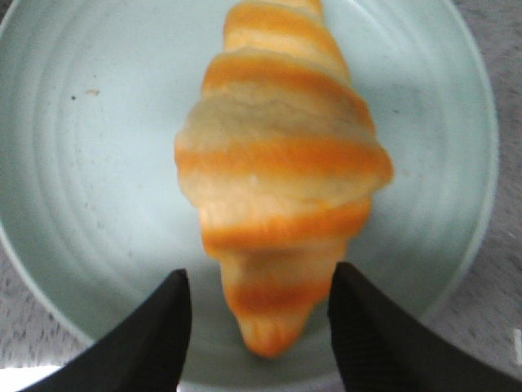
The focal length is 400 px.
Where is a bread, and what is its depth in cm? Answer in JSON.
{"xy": [280, 171], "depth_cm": 12.7}
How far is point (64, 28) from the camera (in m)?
0.171
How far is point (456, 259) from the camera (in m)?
0.158
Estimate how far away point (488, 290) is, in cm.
18.1
